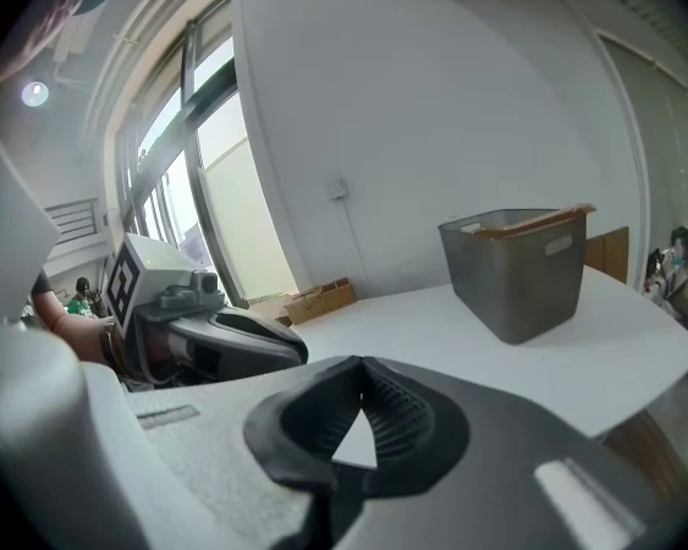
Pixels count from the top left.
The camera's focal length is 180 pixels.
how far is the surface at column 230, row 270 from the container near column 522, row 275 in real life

Close to 1895 mm.

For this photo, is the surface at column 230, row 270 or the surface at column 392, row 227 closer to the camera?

The surface at column 392, row 227 sits closer.

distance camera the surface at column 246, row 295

Roughly 1645 mm from the viewpoint.

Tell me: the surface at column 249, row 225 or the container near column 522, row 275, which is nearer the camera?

It's the container near column 522, row 275.

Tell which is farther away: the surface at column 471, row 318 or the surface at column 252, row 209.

The surface at column 252, row 209 is further.

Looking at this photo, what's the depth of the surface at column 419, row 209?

It's about 714 mm away.

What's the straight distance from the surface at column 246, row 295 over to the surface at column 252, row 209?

Best guess: 787 mm.

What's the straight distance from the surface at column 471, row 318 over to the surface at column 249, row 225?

Best guess: 1538 mm.

